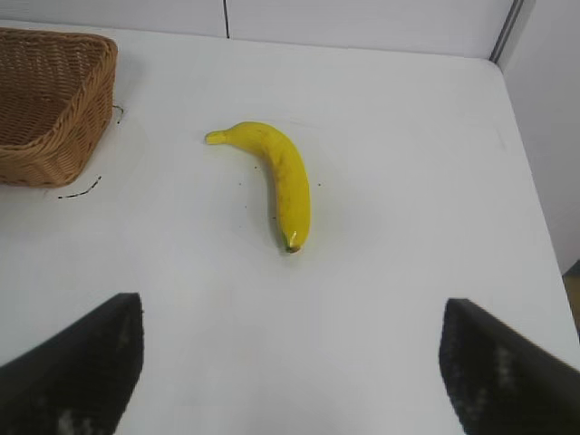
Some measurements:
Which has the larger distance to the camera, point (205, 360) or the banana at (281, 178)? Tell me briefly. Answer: The more distant is the banana at (281, 178).
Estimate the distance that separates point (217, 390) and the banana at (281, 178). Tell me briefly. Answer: Just about 20.4 cm.
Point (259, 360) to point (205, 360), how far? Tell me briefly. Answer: approx 4.6 cm
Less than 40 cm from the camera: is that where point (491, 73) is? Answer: no
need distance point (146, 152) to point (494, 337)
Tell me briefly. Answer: Close to 47.8 cm.
